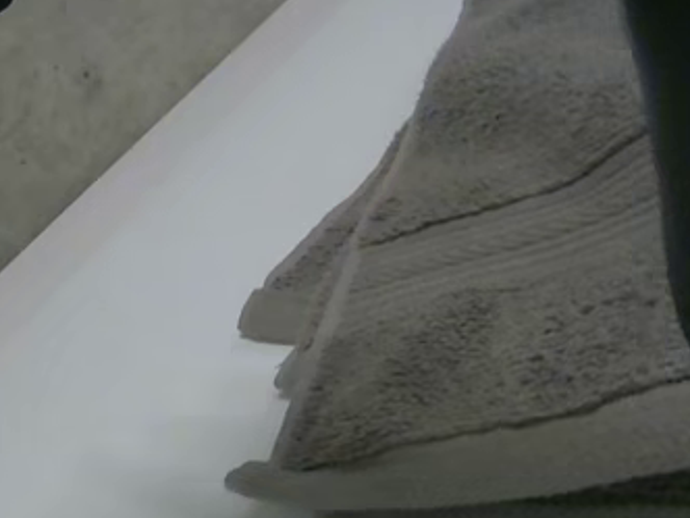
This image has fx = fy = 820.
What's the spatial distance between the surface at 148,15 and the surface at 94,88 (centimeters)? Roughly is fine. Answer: Around 10 cm
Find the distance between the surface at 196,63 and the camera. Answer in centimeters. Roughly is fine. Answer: Around 80 cm
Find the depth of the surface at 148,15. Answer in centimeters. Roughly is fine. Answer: Around 77 cm
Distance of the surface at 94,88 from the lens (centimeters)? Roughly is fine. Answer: Around 72 cm
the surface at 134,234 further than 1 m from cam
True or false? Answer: False
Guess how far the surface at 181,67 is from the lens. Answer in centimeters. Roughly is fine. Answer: Around 79 cm
